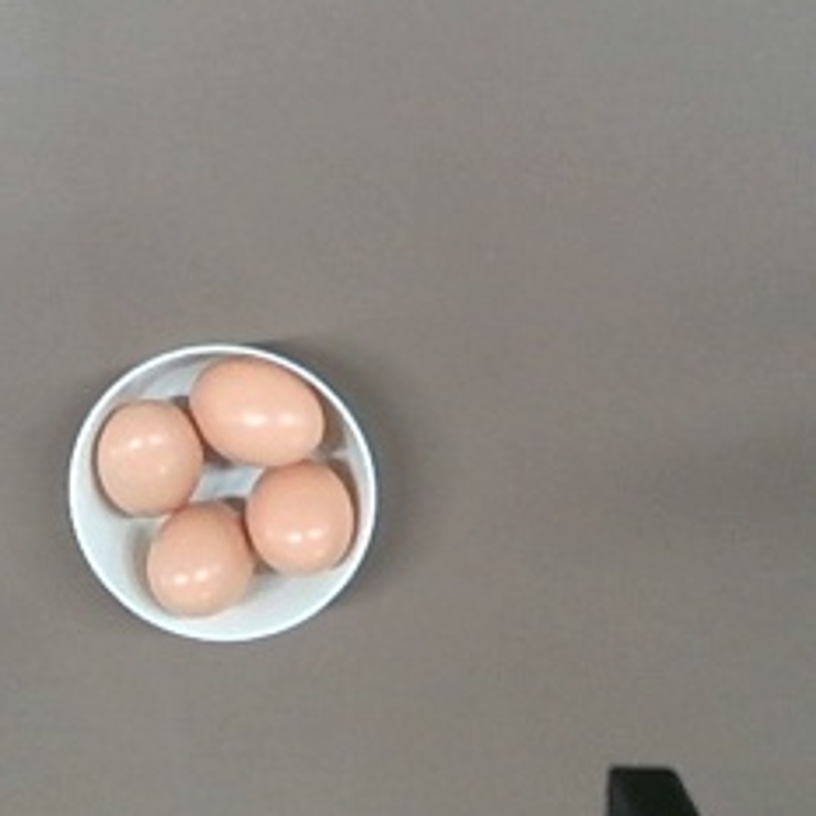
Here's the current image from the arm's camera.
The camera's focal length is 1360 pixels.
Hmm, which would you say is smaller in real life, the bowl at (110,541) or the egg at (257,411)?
the egg
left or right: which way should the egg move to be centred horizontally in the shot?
right
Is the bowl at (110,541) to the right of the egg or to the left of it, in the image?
left
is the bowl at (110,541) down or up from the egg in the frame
down
